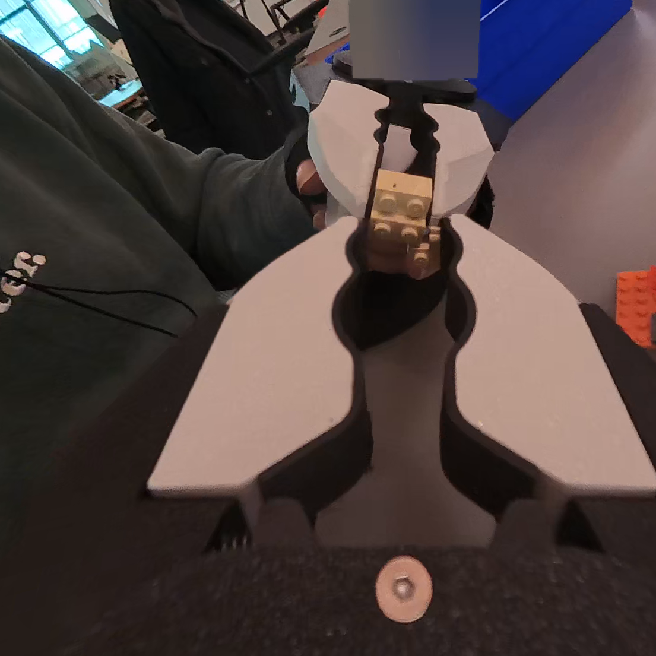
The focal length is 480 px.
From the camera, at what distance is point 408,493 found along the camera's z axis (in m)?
0.230

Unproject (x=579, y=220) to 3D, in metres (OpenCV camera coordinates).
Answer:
(0.162, -0.069, 0.277)

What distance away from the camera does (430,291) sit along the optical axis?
0.966 ft

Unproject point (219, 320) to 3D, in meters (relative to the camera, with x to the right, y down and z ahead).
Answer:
(-0.019, -0.003, 0.095)

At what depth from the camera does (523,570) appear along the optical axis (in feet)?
0.174

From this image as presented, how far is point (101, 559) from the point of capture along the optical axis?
2.57 inches

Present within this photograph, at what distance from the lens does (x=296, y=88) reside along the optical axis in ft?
0.623

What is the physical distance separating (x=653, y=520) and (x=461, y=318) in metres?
0.048

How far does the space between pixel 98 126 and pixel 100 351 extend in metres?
0.188

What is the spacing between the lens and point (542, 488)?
64 millimetres

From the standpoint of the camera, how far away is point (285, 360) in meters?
0.086

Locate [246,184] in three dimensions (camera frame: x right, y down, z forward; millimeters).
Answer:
(-60, -115, 373)

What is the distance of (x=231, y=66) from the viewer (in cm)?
128.6

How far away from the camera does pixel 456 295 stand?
3.82 inches
